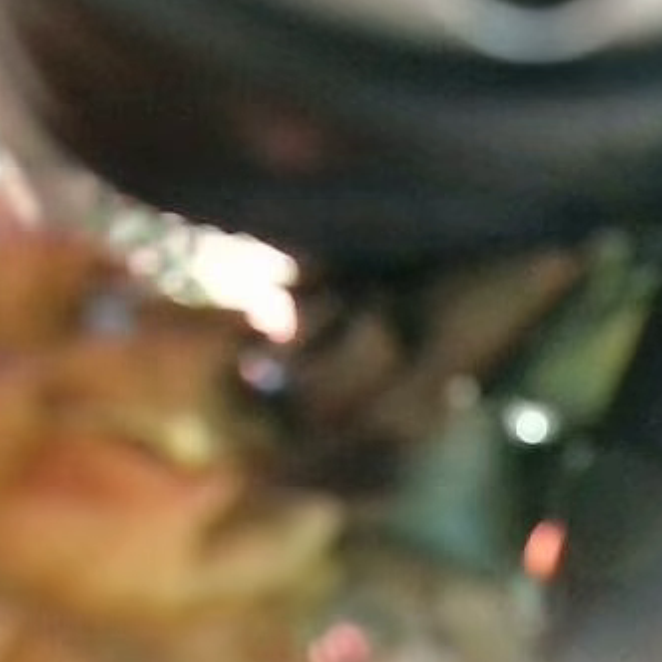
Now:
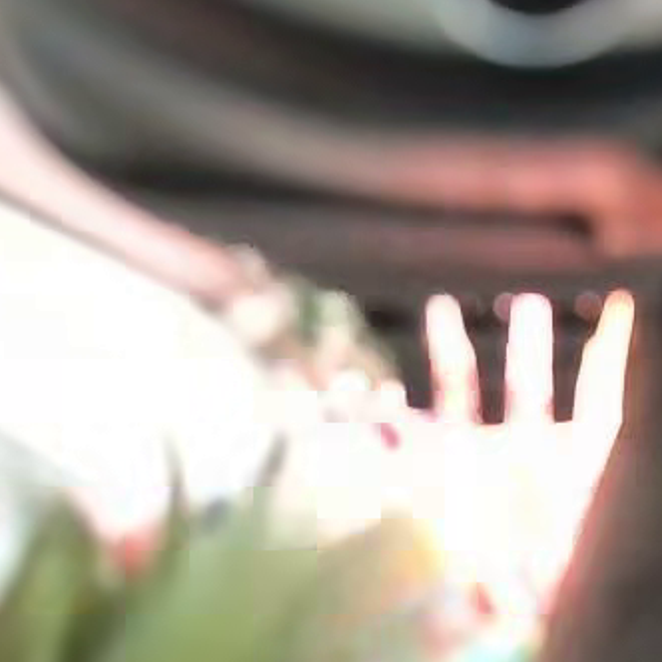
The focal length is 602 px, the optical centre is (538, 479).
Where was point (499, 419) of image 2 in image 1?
moved
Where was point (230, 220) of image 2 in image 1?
on the gripper
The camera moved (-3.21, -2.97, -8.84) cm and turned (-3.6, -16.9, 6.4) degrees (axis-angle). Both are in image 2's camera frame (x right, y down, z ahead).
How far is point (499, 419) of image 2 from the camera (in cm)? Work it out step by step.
Match in image 1: it moved, so can't triangulate
Depth by eye ≈ 9.7 cm
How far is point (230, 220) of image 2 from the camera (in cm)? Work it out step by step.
Match in image 1: it moves with the camera, so can't triangulate
Depth by eye ≈ 5.2 cm
